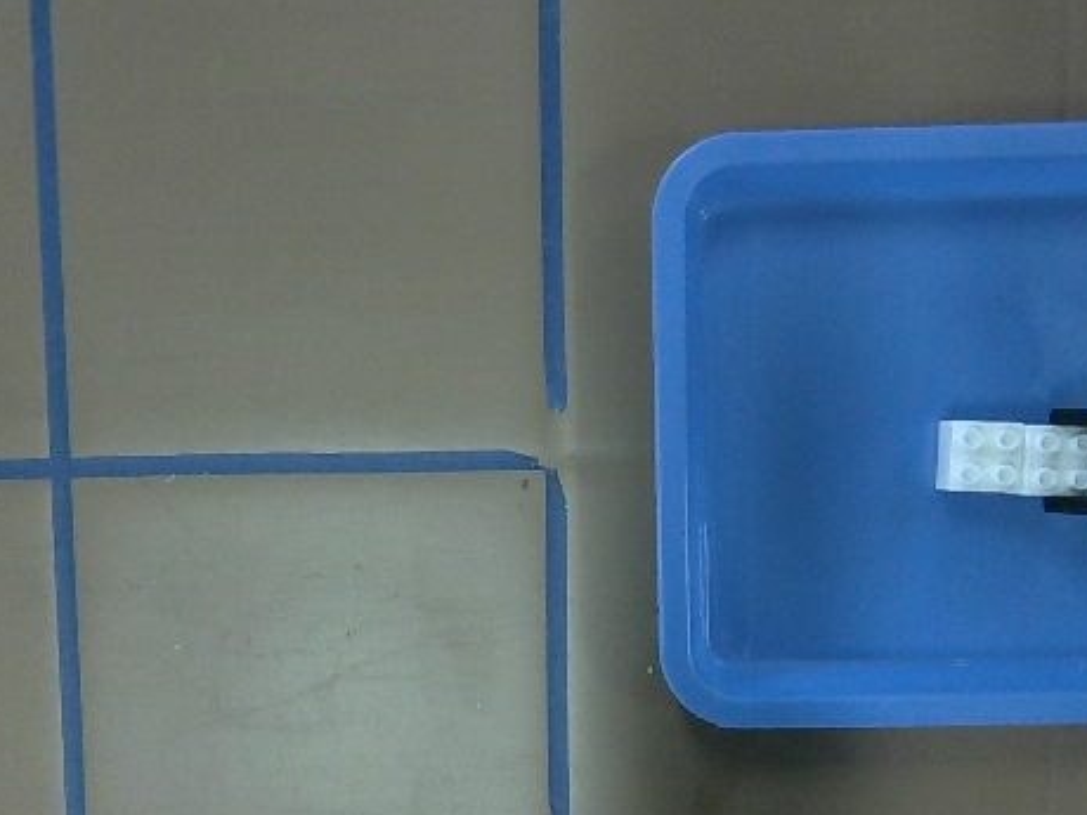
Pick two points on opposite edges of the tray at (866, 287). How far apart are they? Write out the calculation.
Actual size ≈ 24.4 cm
Edge pixels: (979, 127), (990, 722)
Size in the image = √((990 - 979)² + (722 - 127)²) = 595 px
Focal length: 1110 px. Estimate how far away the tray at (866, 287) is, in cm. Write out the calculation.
Depth = focal length · actual size / size in the image = 1110 · 24.4 / 595 = 45.5 cm
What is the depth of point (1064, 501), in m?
0.455
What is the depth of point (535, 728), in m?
0.510
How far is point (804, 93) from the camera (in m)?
0.481
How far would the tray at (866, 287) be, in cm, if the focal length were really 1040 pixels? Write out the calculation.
Depth = focal length · actual size / size in the image = 1040 · 24.4 / 595 = 42.6 cm
